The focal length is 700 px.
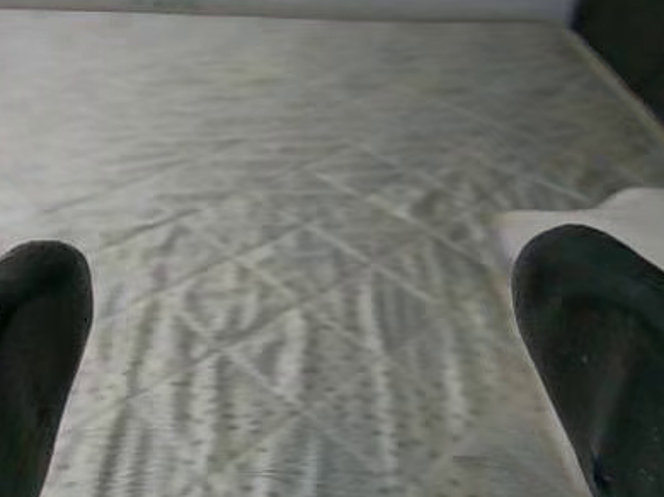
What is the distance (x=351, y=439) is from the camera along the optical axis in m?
0.54

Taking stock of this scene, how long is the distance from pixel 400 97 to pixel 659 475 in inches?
38.73

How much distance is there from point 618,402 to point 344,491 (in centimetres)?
45.6

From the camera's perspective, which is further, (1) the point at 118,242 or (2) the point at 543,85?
(2) the point at 543,85

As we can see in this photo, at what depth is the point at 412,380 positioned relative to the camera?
597 millimetres

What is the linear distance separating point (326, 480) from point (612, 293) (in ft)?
1.51

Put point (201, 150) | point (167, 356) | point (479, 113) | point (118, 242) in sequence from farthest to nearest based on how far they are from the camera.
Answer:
point (479, 113), point (201, 150), point (118, 242), point (167, 356)

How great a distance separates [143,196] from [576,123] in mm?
600

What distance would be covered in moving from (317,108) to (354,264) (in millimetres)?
351

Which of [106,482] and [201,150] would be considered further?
[201,150]

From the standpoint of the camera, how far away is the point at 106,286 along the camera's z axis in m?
0.65

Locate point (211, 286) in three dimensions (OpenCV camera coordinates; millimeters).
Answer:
(-118, 37, 667)

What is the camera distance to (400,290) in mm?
686

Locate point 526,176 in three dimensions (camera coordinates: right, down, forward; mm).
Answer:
(235, -88, 872)

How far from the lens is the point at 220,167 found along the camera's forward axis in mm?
840

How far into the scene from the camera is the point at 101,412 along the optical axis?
0.54 metres

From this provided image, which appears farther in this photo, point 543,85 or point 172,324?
point 543,85

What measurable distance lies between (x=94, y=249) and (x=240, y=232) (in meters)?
0.15

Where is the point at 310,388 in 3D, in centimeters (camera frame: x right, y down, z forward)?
(-1.9, 11.6, 57.7)

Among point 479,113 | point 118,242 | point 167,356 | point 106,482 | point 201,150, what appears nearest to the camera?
point 106,482

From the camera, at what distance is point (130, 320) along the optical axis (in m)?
0.62

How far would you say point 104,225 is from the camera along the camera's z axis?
0.73 m

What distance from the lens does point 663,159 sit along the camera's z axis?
92.6cm
